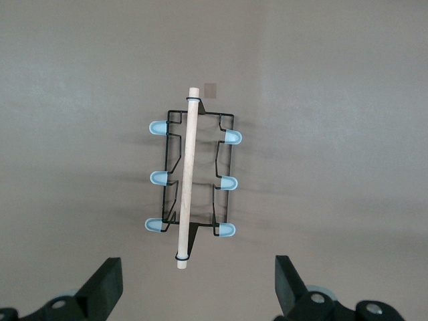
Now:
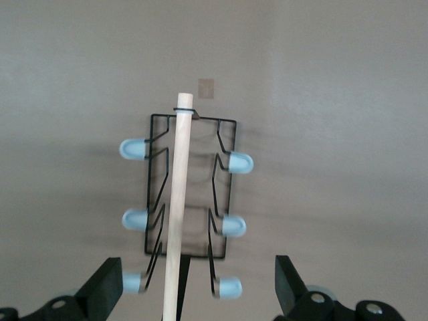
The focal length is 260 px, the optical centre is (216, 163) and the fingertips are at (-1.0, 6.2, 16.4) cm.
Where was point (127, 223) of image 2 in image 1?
[152, 181]
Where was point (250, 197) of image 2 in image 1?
[246, 176]
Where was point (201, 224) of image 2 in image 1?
[207, 198]
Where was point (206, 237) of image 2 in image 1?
[211, 208]
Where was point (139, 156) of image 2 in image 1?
[162, 132]
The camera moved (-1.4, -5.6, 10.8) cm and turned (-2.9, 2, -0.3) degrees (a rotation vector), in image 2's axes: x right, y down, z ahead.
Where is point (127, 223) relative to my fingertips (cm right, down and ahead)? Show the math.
Same point in image 1: (152, 181)
Lens distortion: small
With the camera's turn undone = (152, 181) rotated by (2.9, -2, 0.3) degrees = (142, 168)
Disparity in y = 168 - 223 = -55 px
Pixels from centre = 168 - 163 = 5 px
Depth = (focal length × move down - pixels from centre × move ahead) / disparity = (260 × (-5.6) - 5 × 10.8) / (-55) = (-1456 - 54) / (-55) = -1510 / (-55) = 27.5 cm
Right of the camera = (x - centre x) × depth / focal length = (127 - 216) × 27.5 / 260 = -9.4 cm
Down from the camera = (y - centre y) × depth / focal length = (223 - 163) × 27.5 / 260 = 6.3 cm
From the fingertips = (right, down, depth) - fingertips = (-9.4, 6.3, 27.5) - (-1.0, 6.2, 16.4) = (-8.4, 0.1, 11.1) cm
Between the fingers? no
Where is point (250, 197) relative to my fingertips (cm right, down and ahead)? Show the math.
Same point in image 1: (246, 176)
Lens distortion: small
With the camera's turn undone = (246, 176) rotated by (2.9, -2, 0.3) degrees = (237, 163)
Disparity in y = 163 - 197 = -34 px
Pixels from centre = 163 - 163 = 0 px
Depth = (focal length × move down - pixels from centre × move ahead) / disparity = (260 × (-5.6) - 0 × 10.8) / (-34) = (-1456 - 0) / (-34) = -1456 / (-34) = 42.8 cm
Right of the camera = (x - centre x) × depth / focal length = (250 - 216) × 42.8 / 260 = 5.6 cm
Down from the camera = (y - centre y) × depth / focal length = (197 - 163) × 42.8 / 260 = 5.6 cm
From the fingertips = (right, down, depth) - fingertips = (5.6, 5.6, 42.8) - (-1.0, 6.2, 16.4) = (6.6, -0.6, 26.4) cm
Between the fingers? no
